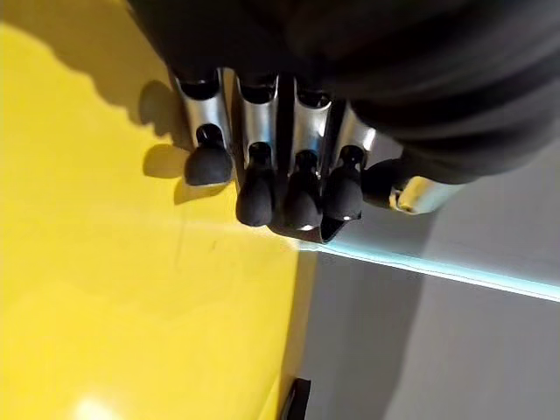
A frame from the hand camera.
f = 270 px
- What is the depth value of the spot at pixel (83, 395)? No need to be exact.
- 0.09 metres.
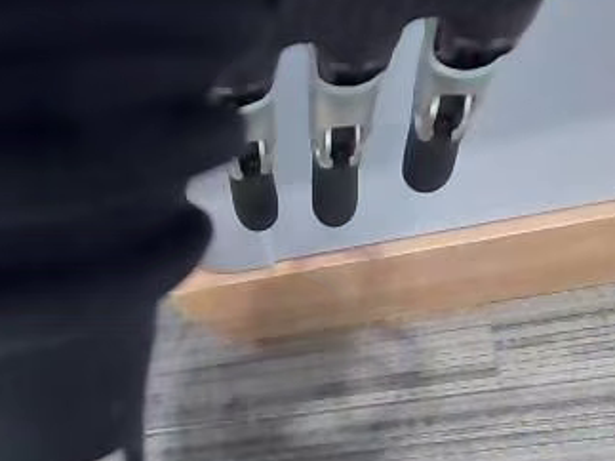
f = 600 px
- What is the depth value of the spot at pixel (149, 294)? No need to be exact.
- 0.06 metres.
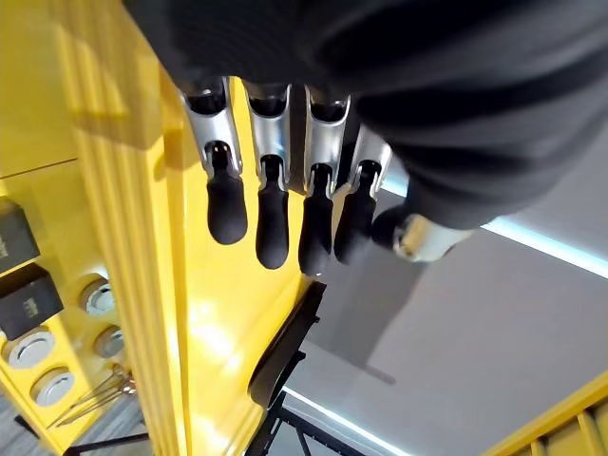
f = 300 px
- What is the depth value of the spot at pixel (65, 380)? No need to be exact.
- 0.70 metres.
